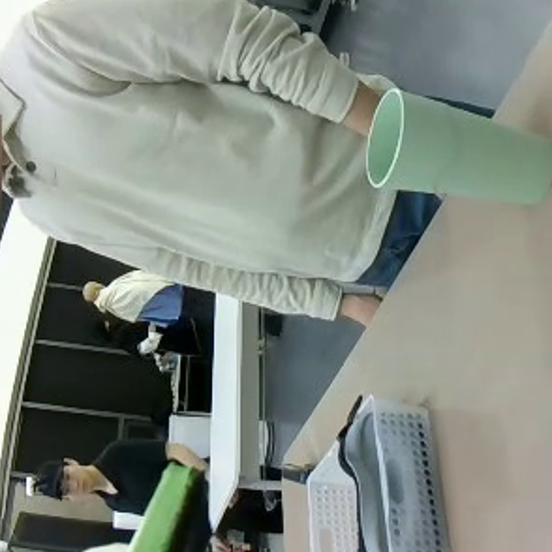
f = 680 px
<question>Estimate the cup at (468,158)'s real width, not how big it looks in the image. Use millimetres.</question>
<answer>74 mm.</answer>
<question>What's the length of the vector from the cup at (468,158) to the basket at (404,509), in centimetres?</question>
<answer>37.6 cm.</answer>
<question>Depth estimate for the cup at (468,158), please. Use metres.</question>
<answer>0.562 m.</answer>
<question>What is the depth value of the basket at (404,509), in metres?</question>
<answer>0.697 m.</answer>
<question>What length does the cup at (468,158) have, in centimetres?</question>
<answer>17.2 cm.</answer>
